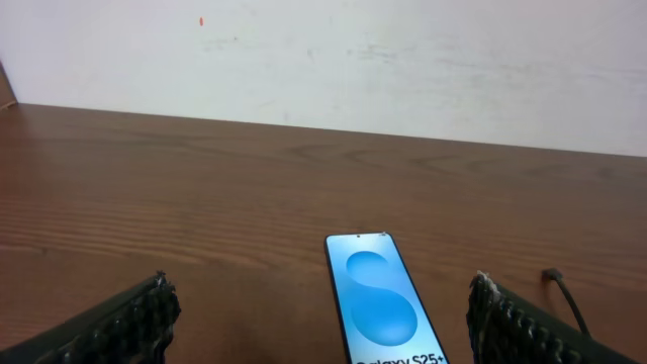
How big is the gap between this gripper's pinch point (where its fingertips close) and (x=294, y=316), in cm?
19.7

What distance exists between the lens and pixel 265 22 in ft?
1.71

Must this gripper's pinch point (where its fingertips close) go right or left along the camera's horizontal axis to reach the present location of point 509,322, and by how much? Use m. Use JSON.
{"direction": "right", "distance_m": 0.047}

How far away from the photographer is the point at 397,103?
0.59 meters

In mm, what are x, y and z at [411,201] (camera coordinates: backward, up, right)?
(-435, -25, 113)

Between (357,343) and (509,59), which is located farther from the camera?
(509,59)

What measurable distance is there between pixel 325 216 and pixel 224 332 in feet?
0.57

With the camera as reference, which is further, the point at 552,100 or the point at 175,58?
the point at 552,100

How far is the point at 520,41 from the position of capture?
0.54 meters

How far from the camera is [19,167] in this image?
1.384 feet

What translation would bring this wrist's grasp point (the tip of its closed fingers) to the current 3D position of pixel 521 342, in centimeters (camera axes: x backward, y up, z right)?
(1.7, -0.5, 4.8)

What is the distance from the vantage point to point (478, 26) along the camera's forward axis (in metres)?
0.52

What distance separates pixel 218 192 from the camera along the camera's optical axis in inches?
16.30

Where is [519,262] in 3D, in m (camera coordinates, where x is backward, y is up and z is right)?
(-0.354, -0.087, 0.209)

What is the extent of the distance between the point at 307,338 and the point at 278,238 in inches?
4.70

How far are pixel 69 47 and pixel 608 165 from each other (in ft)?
3.16

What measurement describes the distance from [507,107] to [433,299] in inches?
17.60

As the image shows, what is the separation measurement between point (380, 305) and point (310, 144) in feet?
1.08

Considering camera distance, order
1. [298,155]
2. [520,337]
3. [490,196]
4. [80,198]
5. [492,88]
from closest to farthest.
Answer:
[520,337] < [80,198] < [490,196] < [298,155] < [492,88]

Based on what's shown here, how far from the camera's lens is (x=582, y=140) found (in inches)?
24.84

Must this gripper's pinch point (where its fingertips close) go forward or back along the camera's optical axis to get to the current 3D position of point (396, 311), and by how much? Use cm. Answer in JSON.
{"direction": "forward", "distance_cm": 18.4}

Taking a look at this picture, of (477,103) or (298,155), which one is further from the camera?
(477,103)

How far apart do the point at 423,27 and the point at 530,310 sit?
53.8 centimetres

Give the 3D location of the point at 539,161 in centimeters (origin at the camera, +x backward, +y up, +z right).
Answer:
(-58.5, 3.8, 38.2)

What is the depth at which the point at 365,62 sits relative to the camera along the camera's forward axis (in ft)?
1.81

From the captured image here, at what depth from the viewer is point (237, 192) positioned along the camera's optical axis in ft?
1.37

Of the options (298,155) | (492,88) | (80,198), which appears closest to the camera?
(80,198)
